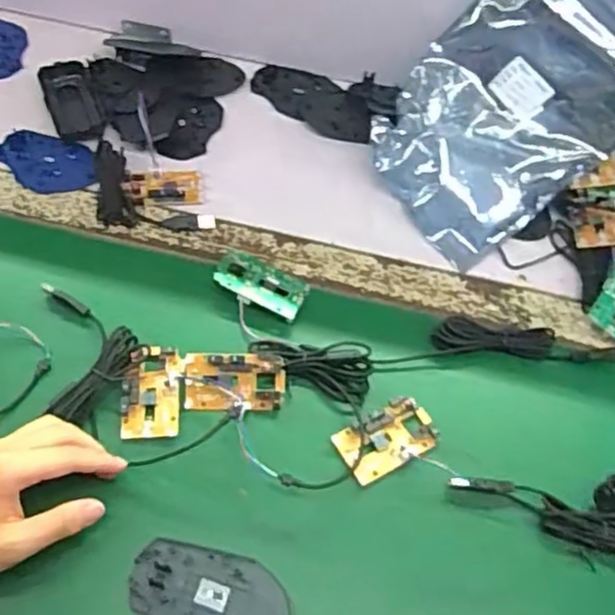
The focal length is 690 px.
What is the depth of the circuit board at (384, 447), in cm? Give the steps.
Edge pixels: (343, 464), (430, 416)
Physical size: about 7.6 cm
Size in pixels = sqrt((430 - 343)^2 + (464 - 416)^2) = 99 px
Depth = focal length * physical size / size in pixels = 690 * 7.6 / 99 = 53.0 cm
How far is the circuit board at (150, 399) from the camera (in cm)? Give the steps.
Edge pixels: (154, 346), (149, 440)
Physical size: about 7.4 cm
Size in pixels = sqrt((154 - 149)^2 + (440 - 346)^2) = 94 px
Depth = focal length * physical size / size in pixels = 690 * 7.4 / 94 = 54.3 cm
